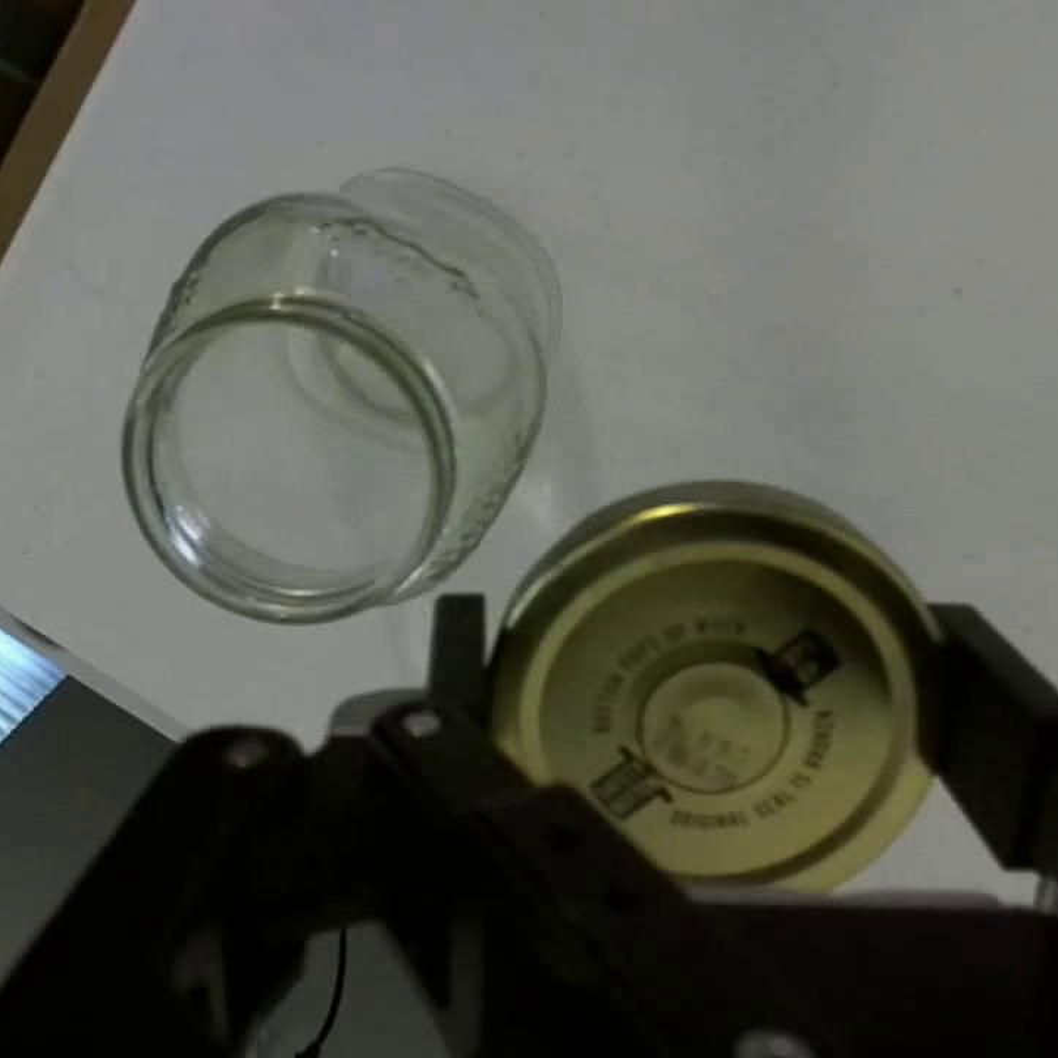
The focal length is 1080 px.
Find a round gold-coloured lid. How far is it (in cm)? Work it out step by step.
Location: (714, 644)
Opposite edges: (549, 554), (917, 806)
Size in pixels = sqrt((917 - 549)**2 + (806 - 554)**2) = 446 px
True size ~ 6.2 cm
Distance = focal length * true size / size in pixels = 1080 * 6.2 / 446 = 15.0 cm
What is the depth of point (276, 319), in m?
0.181
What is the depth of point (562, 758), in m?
0.150
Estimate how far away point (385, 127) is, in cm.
33.3
